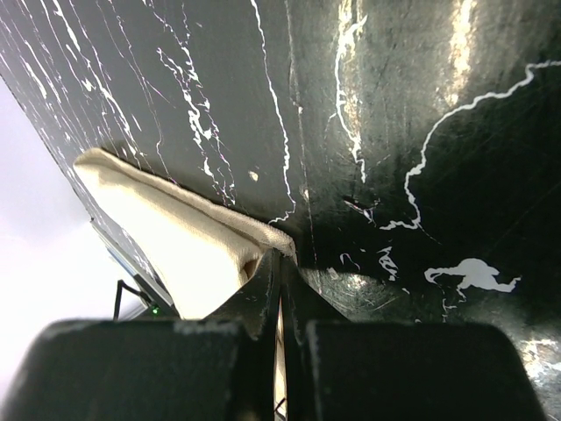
depth to the spot at [26, 220]: 62.7 centimetres
depth to the spot at [299, 85]: 9.2 centimetres
depth to the spot at [517, 261]: 7.4 centimetres
depth to the spot at [393, 67]: 7.0 centimetres
depth to the spot at [160, 23]: 12.2 centimetres
depth to the spot at [29, 206]: 61.9 centimetres
camera-to-spot at [379, 240] distance: 10.2 centimetres
est. distance the spot at [160, 23] to the spot at [299, 85]: 6.7 centimetres
